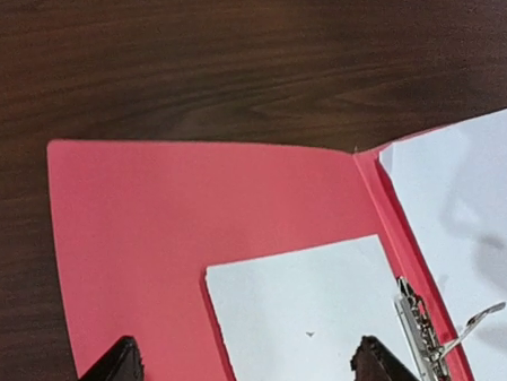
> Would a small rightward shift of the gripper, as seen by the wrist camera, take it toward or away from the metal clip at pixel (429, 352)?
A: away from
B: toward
B
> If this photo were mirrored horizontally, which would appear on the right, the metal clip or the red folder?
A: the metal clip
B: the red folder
B
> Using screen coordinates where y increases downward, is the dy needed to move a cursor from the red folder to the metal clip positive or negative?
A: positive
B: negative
A
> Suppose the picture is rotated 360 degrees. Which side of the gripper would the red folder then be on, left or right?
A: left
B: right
A
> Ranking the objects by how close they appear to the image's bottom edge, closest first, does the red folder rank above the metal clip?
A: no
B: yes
A
